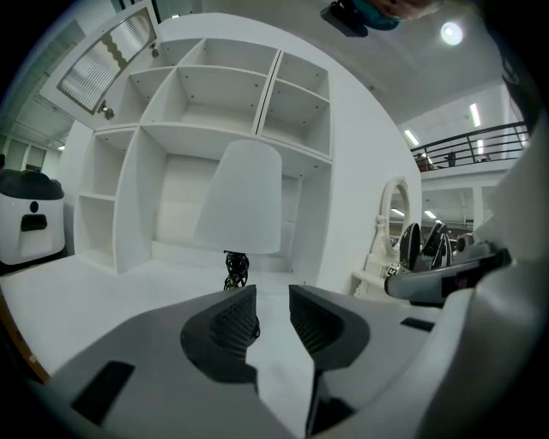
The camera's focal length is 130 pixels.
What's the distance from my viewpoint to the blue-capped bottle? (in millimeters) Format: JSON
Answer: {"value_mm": null}
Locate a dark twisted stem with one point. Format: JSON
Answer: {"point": [236, 269]}
